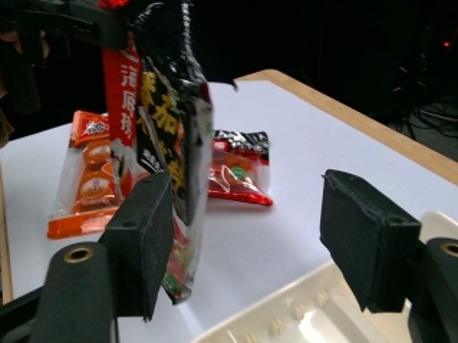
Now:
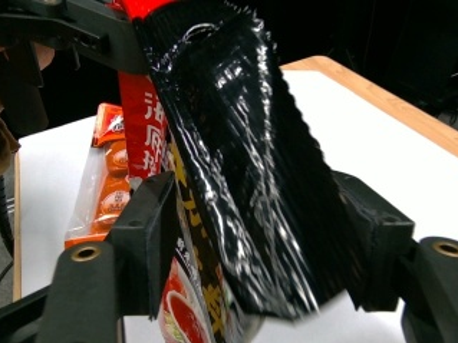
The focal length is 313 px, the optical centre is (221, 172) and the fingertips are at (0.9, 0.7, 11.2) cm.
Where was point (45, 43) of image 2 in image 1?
[50, 33]
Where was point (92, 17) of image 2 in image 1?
[86, 12]
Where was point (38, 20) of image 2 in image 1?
[48, 15]
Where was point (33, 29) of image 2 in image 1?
[44, 20]
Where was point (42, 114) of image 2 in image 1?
[36, 97]
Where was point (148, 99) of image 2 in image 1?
[124, 70]
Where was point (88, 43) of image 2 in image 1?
[83, 29]
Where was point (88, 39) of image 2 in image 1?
[83, 26]
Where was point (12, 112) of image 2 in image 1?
[13, 95]
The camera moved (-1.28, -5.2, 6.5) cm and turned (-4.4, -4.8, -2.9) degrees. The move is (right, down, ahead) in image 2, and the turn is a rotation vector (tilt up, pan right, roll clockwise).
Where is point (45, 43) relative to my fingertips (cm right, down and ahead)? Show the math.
In image 1: (50, 33)
Lens distortion: small
Corrected for the turn = (50, 33) rotated by (4.4, 4.8, 2.9) degrees = (85, 2)
Disparity in y = 2 - 43 = -41 px
Pixels from centre = 2 - 172 = -170 px
Depth = (focal length * move down - pixels from centre * move ahead) / disparity = (313 * (-5.2) - (-170) * 6.5) / (-41) = (-1627.6 - (-1105)) / (-41) = -522.6 / (-41) = 12.7 cm
Right of the camera ≈ -7.3 cm
Down from the camera ≈ -5.3 cm
Offset = (right, down, depth) - fingertips = (-7.3, -5.3, 12.7) - (0.9, 0.7, 11.2) = (-8.2, -6.0, 1.5) cm
If I closed now, would that point be between the fingertips? no
